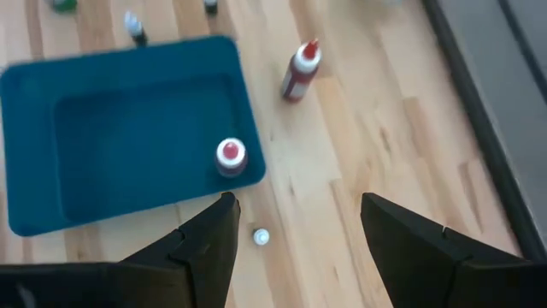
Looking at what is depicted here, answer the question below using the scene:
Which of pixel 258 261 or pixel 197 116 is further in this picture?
pixel 197 116

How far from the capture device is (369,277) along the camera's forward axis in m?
0.361

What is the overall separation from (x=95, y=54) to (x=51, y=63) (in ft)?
0.152

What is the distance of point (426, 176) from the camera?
40.3 centimetres

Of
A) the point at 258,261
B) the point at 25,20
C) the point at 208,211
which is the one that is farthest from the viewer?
the point at 25,20

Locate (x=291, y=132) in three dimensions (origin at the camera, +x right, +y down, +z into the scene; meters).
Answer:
(0.023, -0.034, 0.391)

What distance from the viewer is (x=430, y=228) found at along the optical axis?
0.073 meters

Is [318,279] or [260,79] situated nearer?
[318,279]

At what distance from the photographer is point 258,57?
0.410 metres

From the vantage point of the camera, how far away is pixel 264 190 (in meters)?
0.368

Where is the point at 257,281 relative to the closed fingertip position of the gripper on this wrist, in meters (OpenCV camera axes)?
(-0.031, 0.136, 0.234)

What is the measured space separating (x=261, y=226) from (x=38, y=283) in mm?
331

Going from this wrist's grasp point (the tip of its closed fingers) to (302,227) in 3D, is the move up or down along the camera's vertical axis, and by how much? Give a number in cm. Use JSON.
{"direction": "down", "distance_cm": 7.4}

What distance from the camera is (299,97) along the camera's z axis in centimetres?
37.9

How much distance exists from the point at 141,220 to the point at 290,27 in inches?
13.64

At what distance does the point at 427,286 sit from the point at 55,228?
0.346 m

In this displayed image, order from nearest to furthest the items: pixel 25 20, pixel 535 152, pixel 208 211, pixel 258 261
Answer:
pixel 208 211, pixel 258 261, pixel 25 20, pixel 535 152

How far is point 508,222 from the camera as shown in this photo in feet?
1.321

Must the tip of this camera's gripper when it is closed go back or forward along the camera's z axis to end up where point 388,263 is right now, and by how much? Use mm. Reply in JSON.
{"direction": "back", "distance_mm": 23}

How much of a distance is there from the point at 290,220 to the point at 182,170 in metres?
0.154

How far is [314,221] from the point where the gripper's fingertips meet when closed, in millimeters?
271

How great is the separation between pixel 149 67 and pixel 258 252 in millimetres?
271

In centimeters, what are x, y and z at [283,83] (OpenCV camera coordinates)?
(1.2, -10.1, 38.6)

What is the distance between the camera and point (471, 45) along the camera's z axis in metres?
0.459

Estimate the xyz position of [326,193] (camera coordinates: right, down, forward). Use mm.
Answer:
(71, 51, 378)

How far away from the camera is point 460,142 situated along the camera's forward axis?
1.383ft
